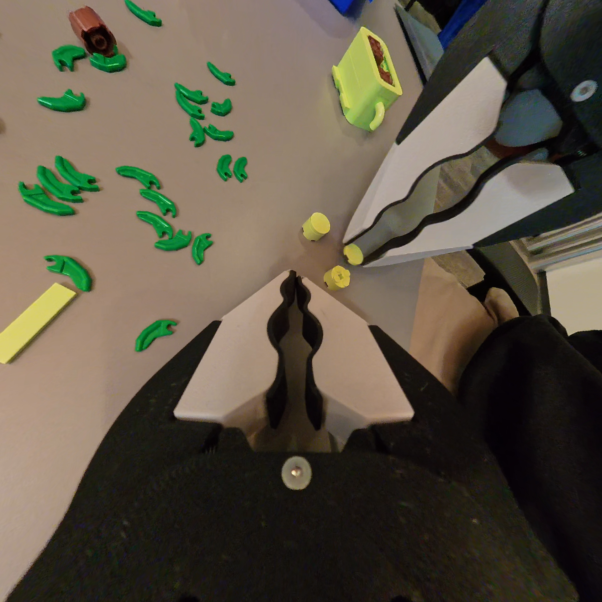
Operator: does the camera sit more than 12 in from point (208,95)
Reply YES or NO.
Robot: NO.
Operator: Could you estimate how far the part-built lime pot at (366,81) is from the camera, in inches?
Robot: 8.8
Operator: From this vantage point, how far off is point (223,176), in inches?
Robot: 6.1
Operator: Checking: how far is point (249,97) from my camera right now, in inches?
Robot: 7.4
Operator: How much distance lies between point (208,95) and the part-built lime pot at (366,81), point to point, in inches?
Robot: 5.6
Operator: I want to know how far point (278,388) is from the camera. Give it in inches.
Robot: 2.9
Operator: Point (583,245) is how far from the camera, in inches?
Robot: 84.7
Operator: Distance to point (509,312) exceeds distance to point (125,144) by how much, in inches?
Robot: 8.7
